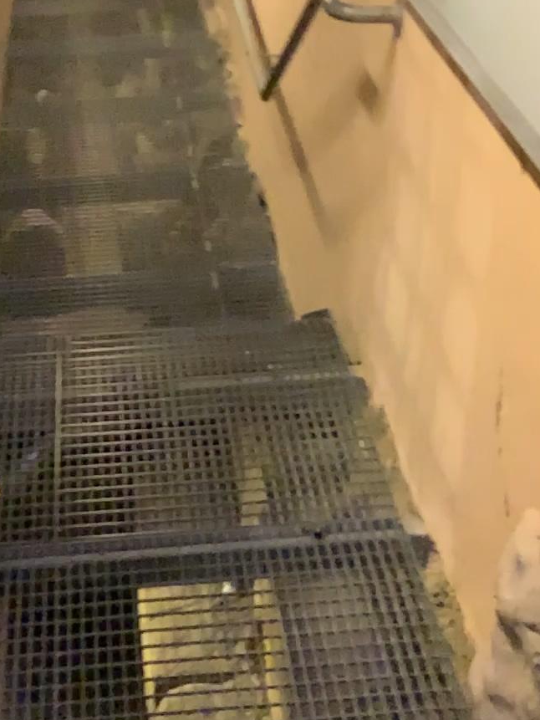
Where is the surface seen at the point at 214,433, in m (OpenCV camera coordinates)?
(-0.14, 0.19, 3.39)

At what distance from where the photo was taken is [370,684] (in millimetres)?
2674

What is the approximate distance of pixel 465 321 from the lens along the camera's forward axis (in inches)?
107

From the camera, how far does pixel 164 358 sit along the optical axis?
12.1ft

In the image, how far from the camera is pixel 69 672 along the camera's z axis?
269 centimetres

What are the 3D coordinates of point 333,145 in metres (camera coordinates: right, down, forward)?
(0.19, -0.66, 4.07)

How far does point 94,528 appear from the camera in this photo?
120 inches

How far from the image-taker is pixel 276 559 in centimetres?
297

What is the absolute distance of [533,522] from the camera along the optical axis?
237 cm

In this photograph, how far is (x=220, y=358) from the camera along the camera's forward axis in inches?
146

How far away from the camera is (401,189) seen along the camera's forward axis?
3218 millimetres
